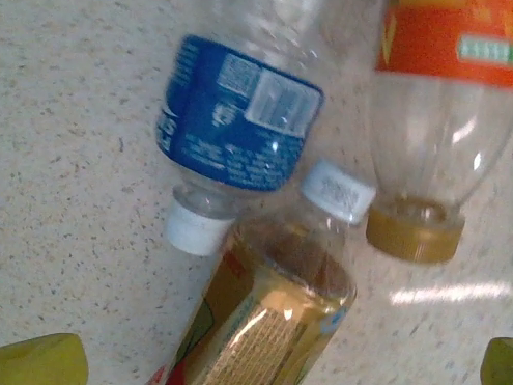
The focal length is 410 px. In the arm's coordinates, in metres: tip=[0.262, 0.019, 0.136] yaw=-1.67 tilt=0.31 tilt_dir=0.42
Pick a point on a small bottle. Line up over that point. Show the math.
Small bottle: at (280, 296)
Where the gripper would land: (316, 236)
Error right in the picture ≈ -0.011 m
Error up in the picture ≈ -0.013 m
Picture right, in the arm's axes = (cos(yaw), sin(yaw)) = (cos(-1.67), sin(-1.67)) = (-0.099, -0.995)
Picture up, in the arm's axes = (-sin(yaw), cos(yaw)) = (0.995, -0.099)
Move = error right · picture right + error up · picture up = -0.011 · (-0.099, -0.995) + (-0.013) · (0.995, -0.099) = (-0.012, 0.012) m
New position = tip + move = (0.262, 0.019) + (-0.012, 0.012) = (0.250, 0.031) m
Distance to move = √((-0.012)² + 0.012²) = 0.017 m
Already lined up (within 0.02 m)? 0.017 < 0.02, so yes
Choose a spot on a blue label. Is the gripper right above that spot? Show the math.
Blue label: at (236, 119)
Where the gripper would land: (316, 236)
Error right in the picture ≈ -0.028 m
Error up in the picture ≈ 0.055 m
Picture right, in the arm's axes = (cos(yaw), sin(yaw)) = (cos(-1.67), sin(-1.67)) = (-0.099, -0.995)
Picture up, in the arm's axes = (-sin(yaw), cos(yaw)) = (0.995, -0.099)
Move = error right · picture right + error up · picture up = -0.028 · (-0.099, -0.995) + 0.055 · (0.995, -0.099) = (0.057, 0.022) m
New position = tip + move = (0.262, 0.019) + (0.057, 0.022) = (0.319, 0.041) m
Distance to move = √(0.057² + 0.022²) = 0.061 m
Lined up (within 0.02 m)? 0.061 ≥ 0.02, so no
